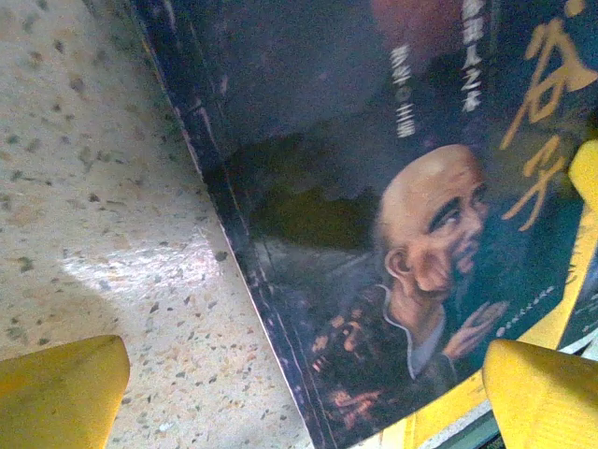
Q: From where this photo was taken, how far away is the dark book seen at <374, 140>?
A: 9.1 cm.
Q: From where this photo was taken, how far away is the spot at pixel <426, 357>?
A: 14.3 cm.
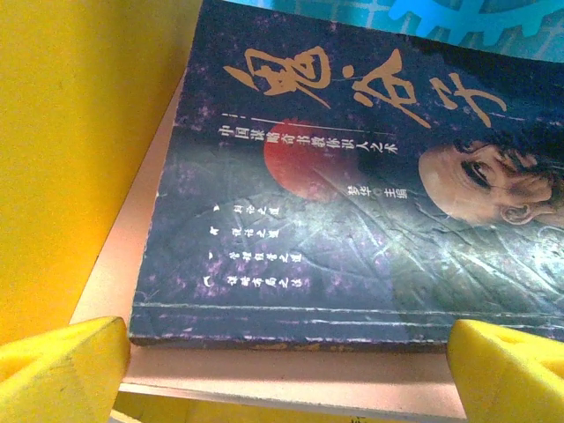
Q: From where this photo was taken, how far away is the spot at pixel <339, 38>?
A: 16.9 cm.
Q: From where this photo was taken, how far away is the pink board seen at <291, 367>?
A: 10.2 cm.
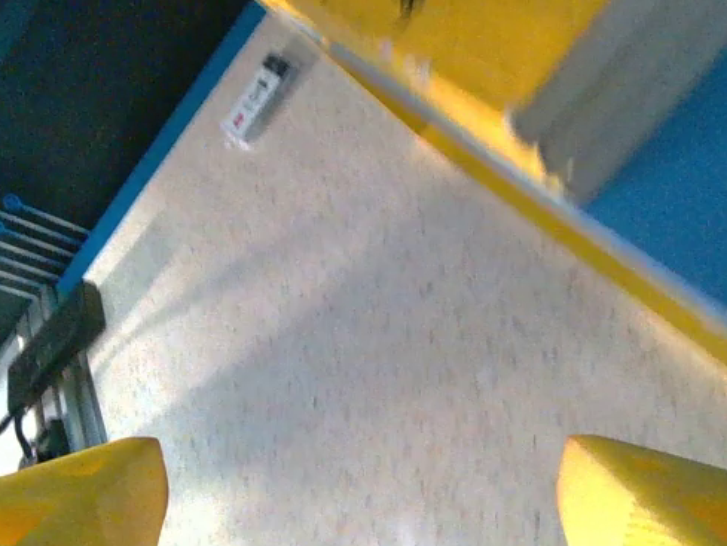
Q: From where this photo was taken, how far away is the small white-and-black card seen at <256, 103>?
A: 52.9 cm.
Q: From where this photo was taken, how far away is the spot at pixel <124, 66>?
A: 62.6 cm.
